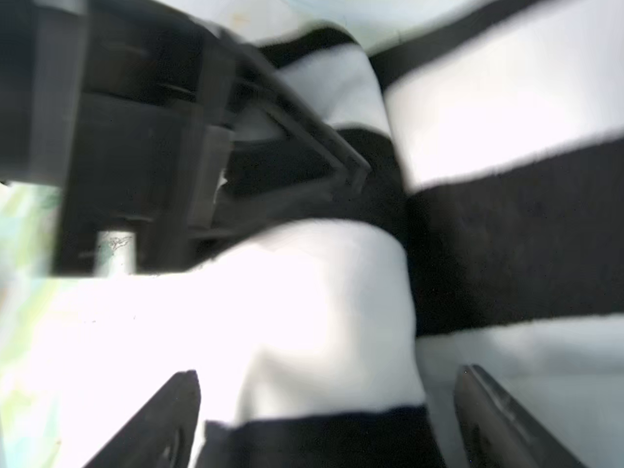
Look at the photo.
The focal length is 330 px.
measured fingertip distance to the pillowcase near column 557, row 91: 147 mm
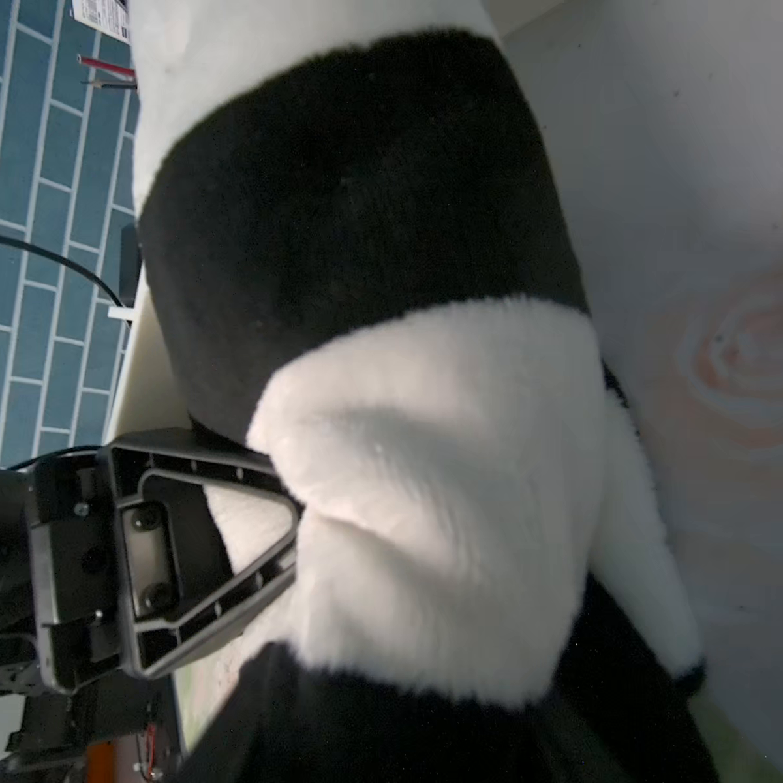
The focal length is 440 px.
measured fingertip distance to the pillowcase near column 357, row 237: 79 mm
